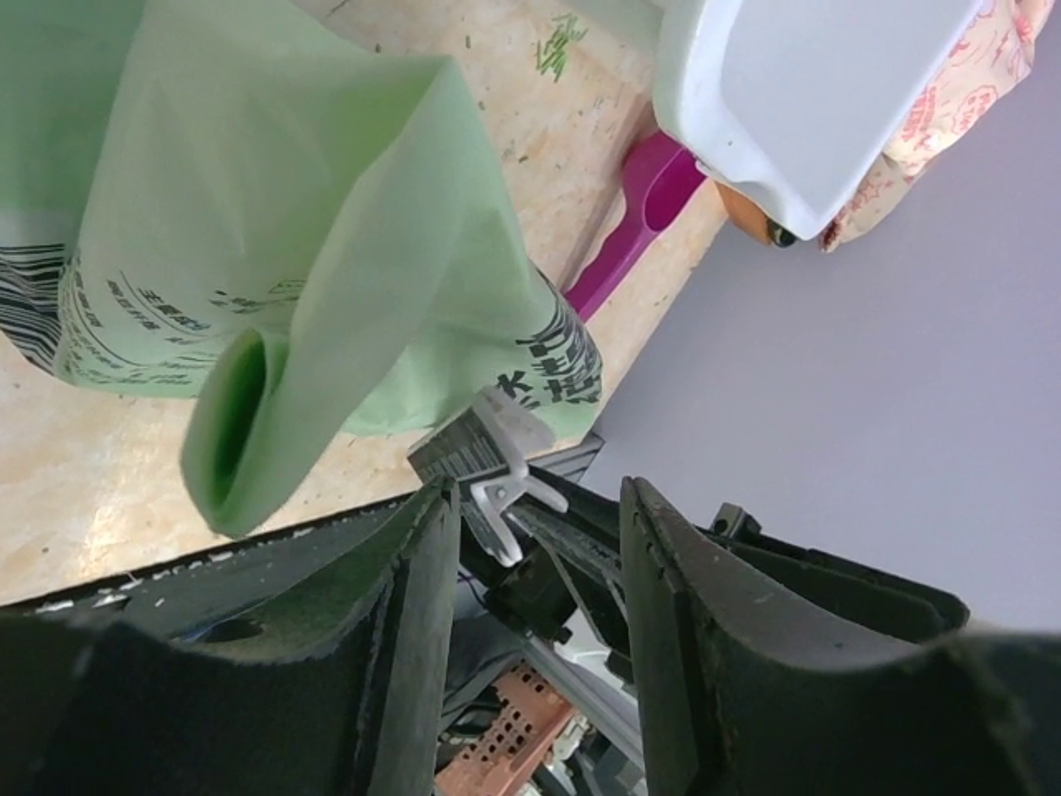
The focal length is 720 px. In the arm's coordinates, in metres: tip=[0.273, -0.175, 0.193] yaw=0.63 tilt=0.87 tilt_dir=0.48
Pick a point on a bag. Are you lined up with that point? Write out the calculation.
Bag: pixel (343, 340)
Going straight down, the gripper lands at: (79, 134)
Offset right in the picture ≈ -0.022 m, after correcting for the viewing angle (in raw pixels, the point is right of the landing spot)
Offset up in the picture ≈ 0.060 m, after correcting for the viewing angle (in raw pixels, the point is below the landing spot)
Picture right, in the arm's axes = (cos(yaw), sin(yaw)) = (cos(0.63), sin(0.63)) = (0.808, 0.589)
Picture up, in the arm's axes = (-sin(yaw), cos(yaw)) = (-0.589, 0.808)
Move = offset right * picture right + offset up * picture up = -0.022 * (0.808, 0.589) + 0.060 * (-0.589, 0.808) = (-0.053, 0.036) m
New position = tip + move = (0.273, -0.175) + (-0.053, 0.036) = (0.220, -0.139) m
Distance to move = sqrt((-0.053)^2 + 0.036^2) = 0.064 m
Lined up (within 0.02 m)? 0.064 >= 0.02, so no
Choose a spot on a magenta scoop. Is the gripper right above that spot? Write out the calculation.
Magenta scoop: pixel (660, 178)
Going straight down, the gripper lands at: (79, 134)
Offset right in the picture ≈ 0.311 m
Offset up in the picture ≈ -0.192 m
Picture right, in the arm's axes = (cos(yaw), sin(yaw)) = (cos(0.63), sin(0.63)) = (0.808, 0.589)
Picture up, in the arm's axes = (-sin(yaw), cos(yaw)) = (-0.589, 0.808)
Move = offset right * picture right + offset up * picture up = 0.311 * (0.808, 0.589) + (-0.192) * (-0.589, 0.808) = (0.364, 0.028) m
New position = tip + move = (0.273, -0.175) + (0.364, 0.028) = (0.637, -0.147) m
Distance to move = sqrt(0.364^2 + 0.028^2) = 0.365 m
Lined up (within 0.02 m)? 0.365 >= 0.02, so no
